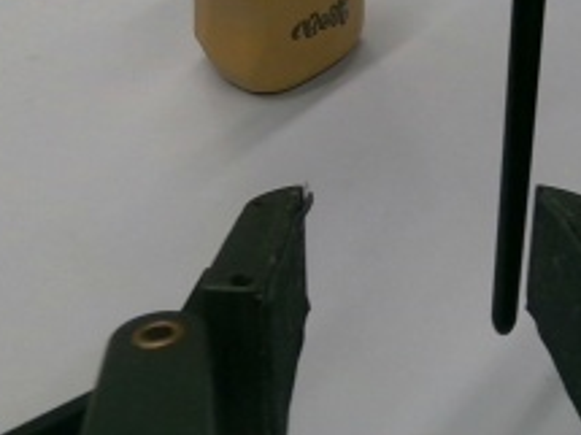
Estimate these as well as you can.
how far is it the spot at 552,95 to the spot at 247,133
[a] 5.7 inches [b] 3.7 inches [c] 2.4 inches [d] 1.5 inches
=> a
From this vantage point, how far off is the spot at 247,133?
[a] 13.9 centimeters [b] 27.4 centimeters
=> b
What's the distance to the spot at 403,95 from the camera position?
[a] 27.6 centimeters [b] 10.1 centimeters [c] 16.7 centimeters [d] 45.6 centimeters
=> a
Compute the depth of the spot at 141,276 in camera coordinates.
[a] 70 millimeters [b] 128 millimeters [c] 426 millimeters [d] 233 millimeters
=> d
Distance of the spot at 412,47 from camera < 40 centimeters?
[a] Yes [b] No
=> a
